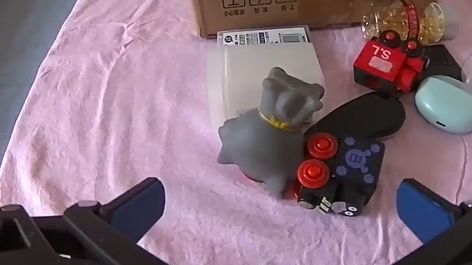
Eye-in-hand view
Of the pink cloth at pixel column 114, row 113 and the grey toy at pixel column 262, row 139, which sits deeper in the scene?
the pink cloth
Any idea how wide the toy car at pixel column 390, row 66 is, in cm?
5.4 centimeters
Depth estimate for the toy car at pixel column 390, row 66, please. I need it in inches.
10.9 inches
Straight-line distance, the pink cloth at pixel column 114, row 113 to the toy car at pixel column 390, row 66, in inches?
9.1 inches
